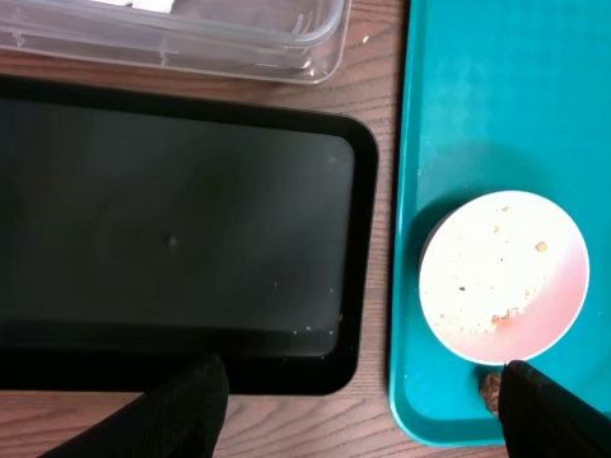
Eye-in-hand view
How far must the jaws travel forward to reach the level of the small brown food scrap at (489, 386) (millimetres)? 165mm
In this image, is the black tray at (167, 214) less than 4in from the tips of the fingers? No
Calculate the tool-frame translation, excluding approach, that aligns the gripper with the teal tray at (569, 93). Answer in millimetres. Right by 156mm / up by 28mm
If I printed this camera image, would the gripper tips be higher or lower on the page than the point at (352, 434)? Higher
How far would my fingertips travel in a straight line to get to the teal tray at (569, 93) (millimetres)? 302mm
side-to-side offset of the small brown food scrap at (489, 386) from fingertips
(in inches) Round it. Right by 4in
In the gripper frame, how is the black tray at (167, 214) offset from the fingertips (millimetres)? Left by 136mm / down by 42mm / forward by 187mm
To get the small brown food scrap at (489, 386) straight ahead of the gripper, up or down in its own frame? Down
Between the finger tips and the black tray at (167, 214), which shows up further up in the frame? The black tray at (167, 214)
